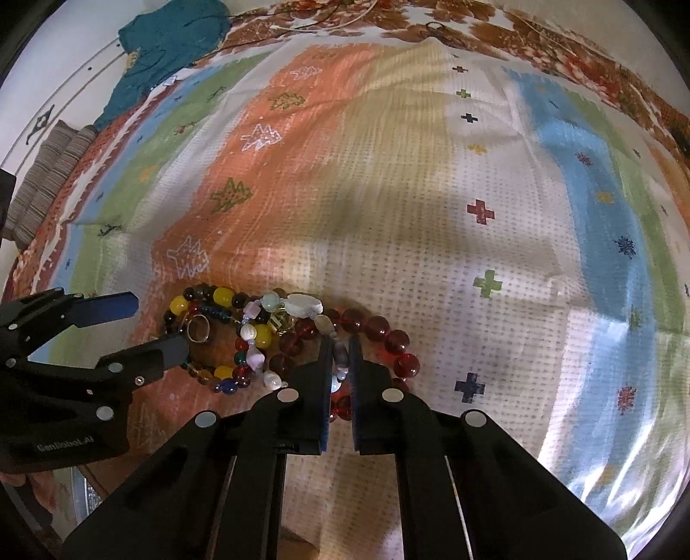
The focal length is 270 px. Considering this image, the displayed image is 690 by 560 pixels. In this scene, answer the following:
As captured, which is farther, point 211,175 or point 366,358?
point 211,175

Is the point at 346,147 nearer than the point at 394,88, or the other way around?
the point at 346,147

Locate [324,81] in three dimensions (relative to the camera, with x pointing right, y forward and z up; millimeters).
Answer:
(-23, 242, 233)

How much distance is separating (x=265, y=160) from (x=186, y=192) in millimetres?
81

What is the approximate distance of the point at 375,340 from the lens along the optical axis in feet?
0.440

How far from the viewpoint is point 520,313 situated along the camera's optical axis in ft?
0.395

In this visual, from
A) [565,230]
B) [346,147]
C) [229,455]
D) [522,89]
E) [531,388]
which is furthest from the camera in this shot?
[522,89]

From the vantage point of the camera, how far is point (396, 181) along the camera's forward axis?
0.169 metres

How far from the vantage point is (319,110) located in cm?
21.9

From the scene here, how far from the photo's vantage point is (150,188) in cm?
21.2

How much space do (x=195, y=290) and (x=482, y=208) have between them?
0.654 feet

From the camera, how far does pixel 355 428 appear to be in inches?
2.79

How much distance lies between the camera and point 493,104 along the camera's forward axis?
0.655ft

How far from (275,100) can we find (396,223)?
0.215 m

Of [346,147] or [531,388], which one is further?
[346,147]

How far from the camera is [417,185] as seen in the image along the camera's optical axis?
16.6 cm

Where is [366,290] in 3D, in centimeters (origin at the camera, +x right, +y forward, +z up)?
(1.2, 14.3, -0.5)

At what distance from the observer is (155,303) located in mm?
162

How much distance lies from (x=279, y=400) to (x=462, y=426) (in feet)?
0.184

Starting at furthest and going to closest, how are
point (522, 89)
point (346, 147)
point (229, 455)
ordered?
point (522, 89), point (346, 147), point (229, 455)

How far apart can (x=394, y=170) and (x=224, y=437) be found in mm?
182

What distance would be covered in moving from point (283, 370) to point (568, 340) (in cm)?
16.2

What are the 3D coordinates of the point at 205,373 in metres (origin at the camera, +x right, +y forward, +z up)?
(-0.082, 0.134, -0.054)
